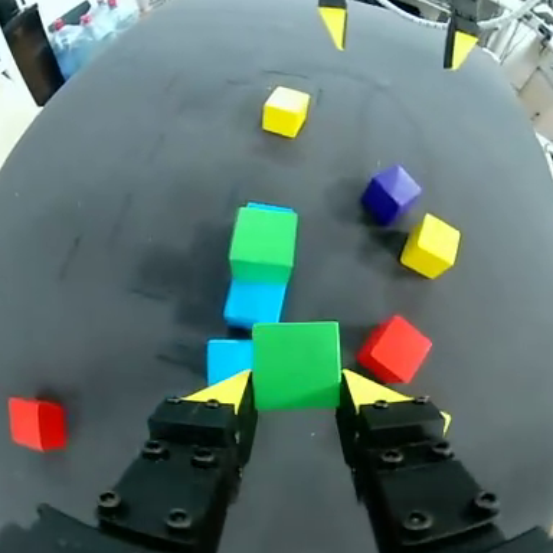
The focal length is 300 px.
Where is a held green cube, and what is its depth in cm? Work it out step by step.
Pixel: (298, 363)
Edge pixels: (252, 367), (340, 364)
Size in the image = sqrt((340 - 252)^2 + (367 - 364)^2) = 88 px
Real size: about 3.0 cm
Depth = focal length * real size / size in the image = 300 * 3.0 / 88 = 10.2 cm
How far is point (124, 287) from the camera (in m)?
0.188
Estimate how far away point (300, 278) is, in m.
0.206
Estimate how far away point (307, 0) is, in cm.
41.5
